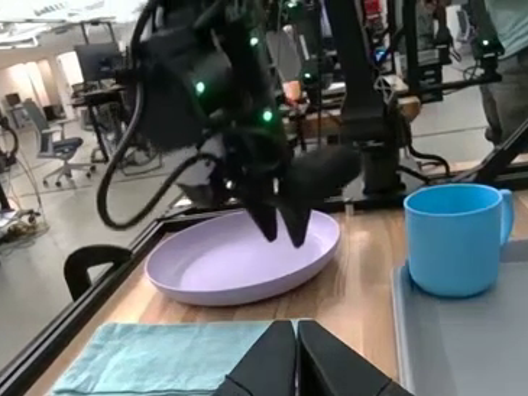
Prompt: Tell me which way, left or right, the TCP should go for the teal cloth napkin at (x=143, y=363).
A) left B) right
Response: A

Prompt: What's the remaining forward stroke to the teal cloth napkin?
A) 6.0 cm B) 29.5 cm C) 10.2 cm D) 17.3 cm
Response: B

Prompt: How far should the fingers shift up or down, in the wrist frame, to be in line with the teal cloth napkin?
A) 18.9 cm down B) 18.9 cm up
Response: A

